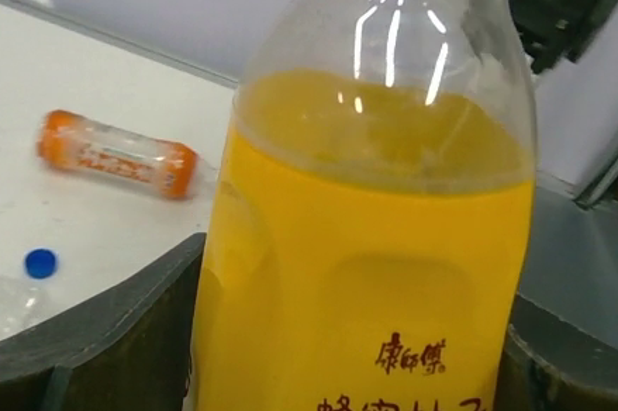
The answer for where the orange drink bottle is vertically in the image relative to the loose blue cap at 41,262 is up.
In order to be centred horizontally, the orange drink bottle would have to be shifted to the right.
